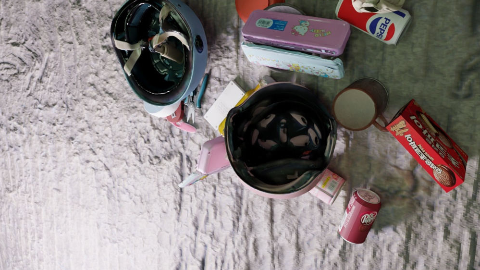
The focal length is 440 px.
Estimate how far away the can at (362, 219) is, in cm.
96.6
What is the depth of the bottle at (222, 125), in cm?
104.3
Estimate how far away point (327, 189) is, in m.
0.954
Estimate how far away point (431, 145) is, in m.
0.806
